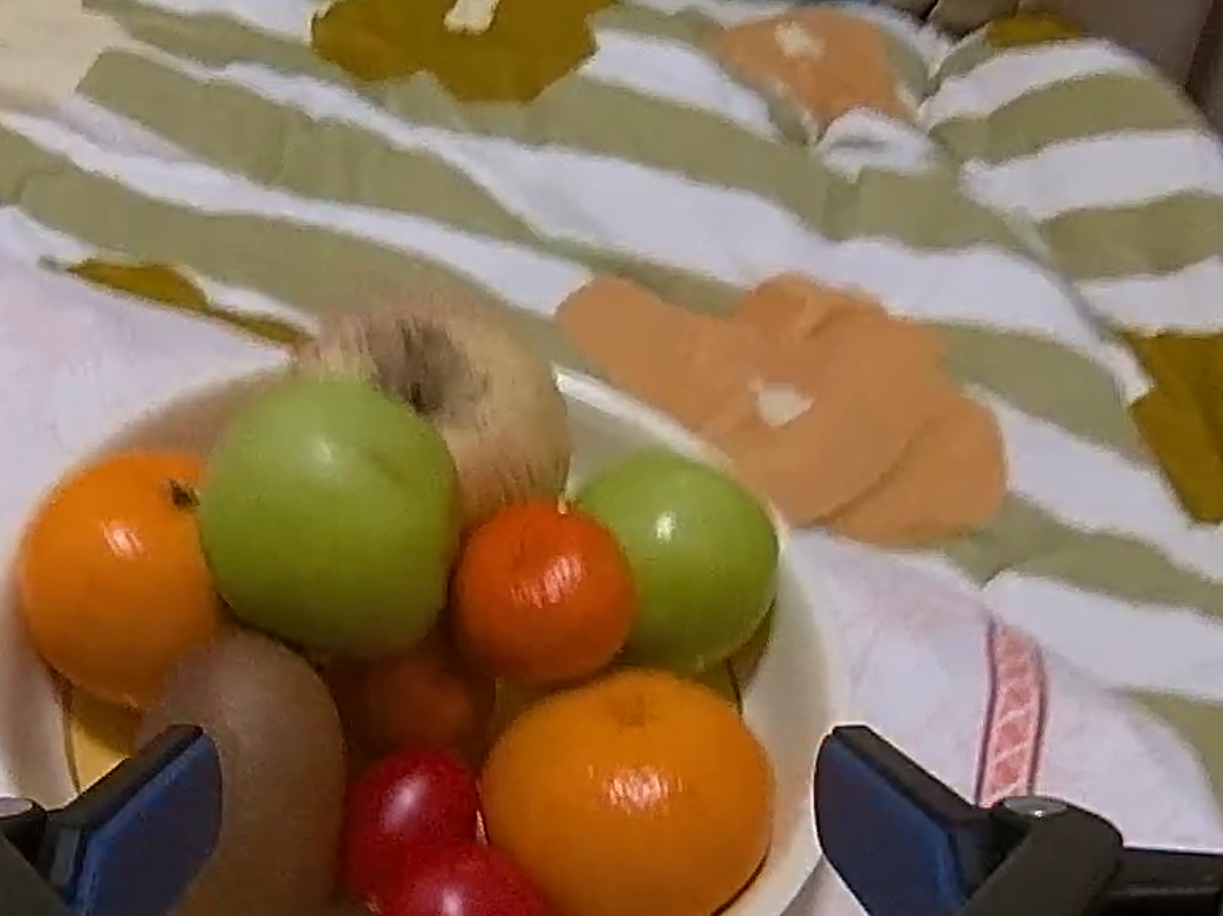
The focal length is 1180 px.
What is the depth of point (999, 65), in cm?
102.4
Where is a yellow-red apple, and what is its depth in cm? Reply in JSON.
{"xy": [477, 397], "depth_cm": 27.0}
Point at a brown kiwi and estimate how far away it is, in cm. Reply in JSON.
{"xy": [256, 760], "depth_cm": 20.3}
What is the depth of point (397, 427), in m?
0.223
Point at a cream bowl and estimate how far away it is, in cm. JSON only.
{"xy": [809, 634], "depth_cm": 27.3}
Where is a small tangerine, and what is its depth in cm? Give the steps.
Location: (541, 594)
Edge pixels: (520, 687), (568, 505)
Apparent size = √((568 − 520)² + (687 − 505)²) = 188 px
Actual size ≈ 3.8 cm
Distance = focal length × actual size / apparent size = 1180 × 3.8 / 188 = 23.9 cm
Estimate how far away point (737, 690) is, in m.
0.284
